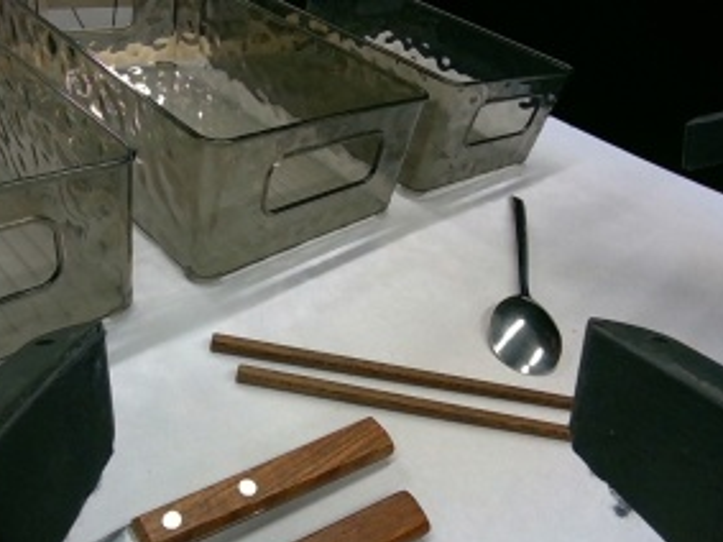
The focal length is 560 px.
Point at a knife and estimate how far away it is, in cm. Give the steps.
Pixel: (226, 504)
Endpoints: (200, 492), (216, 529)
Apparent size = sqrt((216 - 200)^2 + (529 - 492)^2) = 40 px
Physical size: about 1.3 cm
Distance from the camera = focal length * physical size / apparent size = 560 * 1.3 / 40 = 18.2 cm
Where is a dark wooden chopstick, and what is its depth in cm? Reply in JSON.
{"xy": [236, 346], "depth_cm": 23.9}
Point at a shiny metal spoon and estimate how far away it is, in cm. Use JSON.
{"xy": [522, 333], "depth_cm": 28.4}
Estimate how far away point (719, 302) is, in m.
0.345
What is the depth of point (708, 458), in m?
0.066
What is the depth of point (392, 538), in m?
0.180
